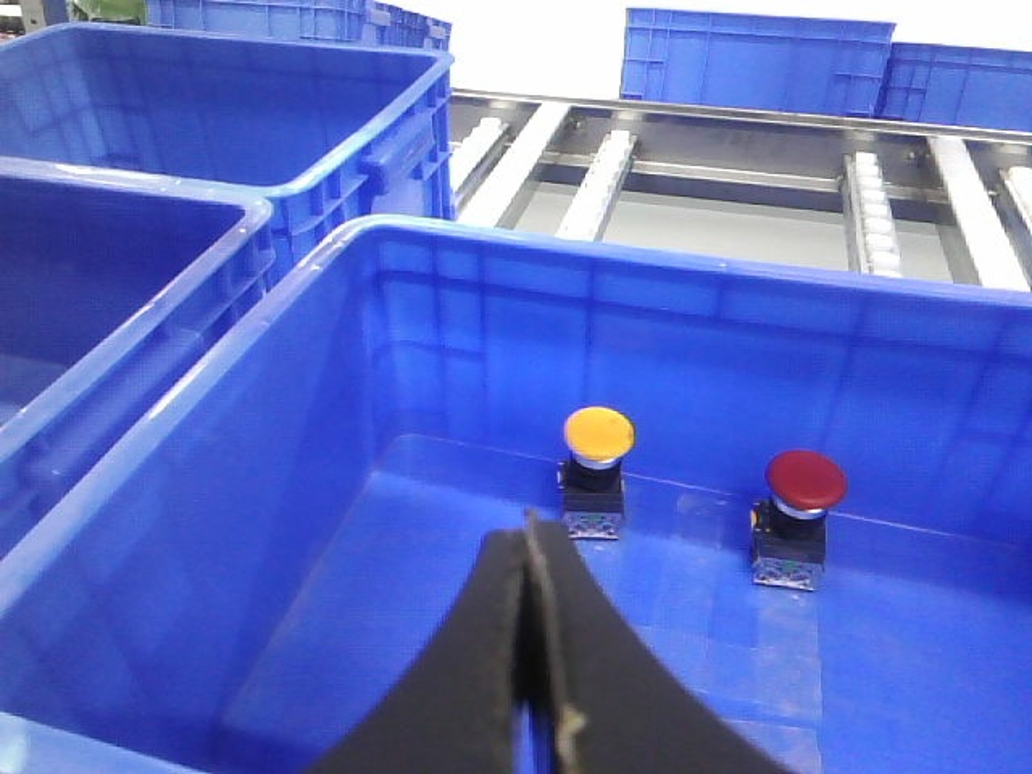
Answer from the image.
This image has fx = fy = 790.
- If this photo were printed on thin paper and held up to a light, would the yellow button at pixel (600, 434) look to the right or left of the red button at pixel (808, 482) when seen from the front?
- left
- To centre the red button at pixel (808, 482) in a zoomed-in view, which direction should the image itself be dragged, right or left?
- left
